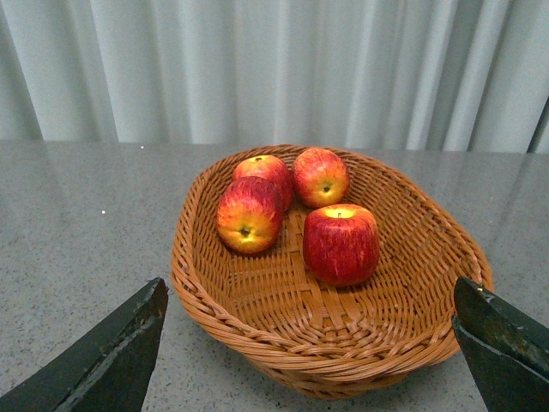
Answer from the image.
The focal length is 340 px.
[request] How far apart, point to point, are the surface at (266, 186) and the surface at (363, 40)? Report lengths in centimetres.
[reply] 40 centimetres.
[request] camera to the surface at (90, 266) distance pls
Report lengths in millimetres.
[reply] 342 millimetres.
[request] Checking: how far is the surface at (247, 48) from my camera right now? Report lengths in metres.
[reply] 0.62 metres.
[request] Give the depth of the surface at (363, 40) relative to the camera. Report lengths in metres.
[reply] 0.58 metres.
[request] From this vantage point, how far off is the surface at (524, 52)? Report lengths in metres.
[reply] 0.59 metres.
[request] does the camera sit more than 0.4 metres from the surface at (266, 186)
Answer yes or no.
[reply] No.
